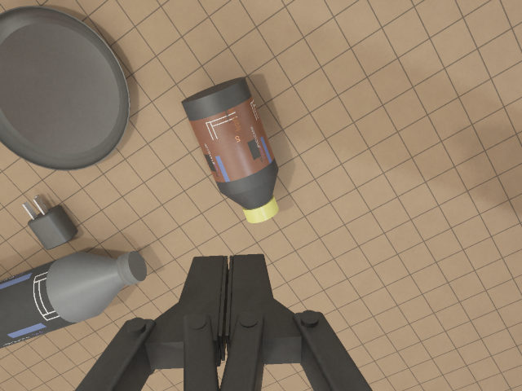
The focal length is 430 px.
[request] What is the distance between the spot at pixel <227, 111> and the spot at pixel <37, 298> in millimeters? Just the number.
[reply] 251
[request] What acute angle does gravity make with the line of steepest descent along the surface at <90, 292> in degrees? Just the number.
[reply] 62
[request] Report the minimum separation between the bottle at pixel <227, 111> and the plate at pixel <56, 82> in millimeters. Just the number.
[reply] 49
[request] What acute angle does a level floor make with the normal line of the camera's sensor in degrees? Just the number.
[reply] 66
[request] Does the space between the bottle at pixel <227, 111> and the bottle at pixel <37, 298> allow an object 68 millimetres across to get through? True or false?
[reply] true
